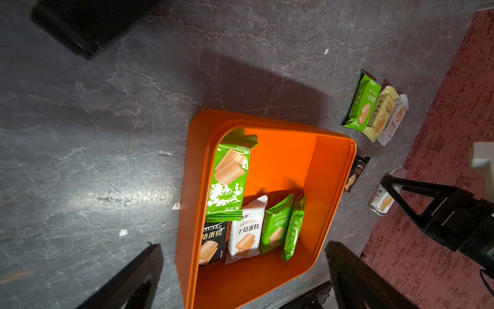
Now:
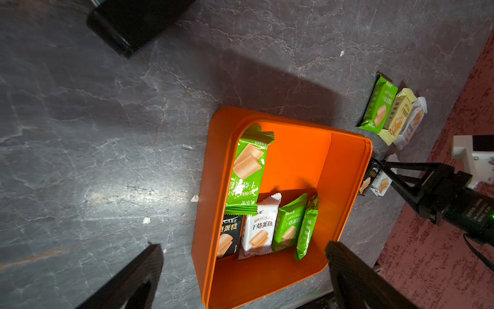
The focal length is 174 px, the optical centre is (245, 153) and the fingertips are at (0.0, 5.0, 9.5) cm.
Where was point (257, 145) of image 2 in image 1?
[239, 150]
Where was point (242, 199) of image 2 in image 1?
[225, 206]
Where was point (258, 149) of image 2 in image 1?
[240, 154]
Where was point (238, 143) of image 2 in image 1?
[217, 149]
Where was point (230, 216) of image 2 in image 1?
[214, 223]
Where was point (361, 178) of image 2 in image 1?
[346, 177]
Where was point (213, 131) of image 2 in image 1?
[193, 136]
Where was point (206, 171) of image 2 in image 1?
[187, 178]
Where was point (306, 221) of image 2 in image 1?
[293, 222]
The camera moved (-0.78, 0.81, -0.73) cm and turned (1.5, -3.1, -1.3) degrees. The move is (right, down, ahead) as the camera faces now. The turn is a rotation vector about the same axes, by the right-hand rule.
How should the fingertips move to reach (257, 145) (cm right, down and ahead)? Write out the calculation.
Match in image 1: (239, 150)
Lens distortion: small, but non-square pixels can throw off triangulation
Depth by eye ≈ 16.1 cm
Right of the camera = (x − centre x) × depth ÷ focal length = (257 − 245) × 16.1 ÷ 174 = 1.1 cm
Down from the camera = (y − centre y) × depth ÷ focal length = (145 − 153) × 16.1 ÷ 174 = -0.7 cm
From the fingertips = (right, down, depth) − fingertips = (1.1, -0.7, 16.1) − (0.0, 5.0, 9.5) = (1.1, -5.7, 6.6) cm
Would the fingertips close on that exact spot? no
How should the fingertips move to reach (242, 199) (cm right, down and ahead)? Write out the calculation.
Match in image 1: (225, 206)
Lens distortion: small
With the camera's turn undone = (225, 206) rotated by (-1.5, 3.1, 1.3) degrees = (233, 210)
Disparity in y = 210 − 199 = 11 px
Pixels from centre = 210 − 153 = 57 px
Depth = (focal length × move down − pixels from centre × move ahead) ÷ disparity = (174 × 0.81 − 57 × (-0.73)) ÷ 11 = (140.94 − (-41.61)) ÷ 11 = 182.55 ÷ 11 = 16.6 cm
Right of the camera ≈ -0.3 cm
Down from the camera ≈ 4.2 cm
From the fingertips = (right, down, depth) − fingertips = (-0.3, 4.2, 16.6) − (0.0, 5.0, 9.5) = (-0.3, -0.8, 7.1) cm
Would the fingertips close on that exact spot? no
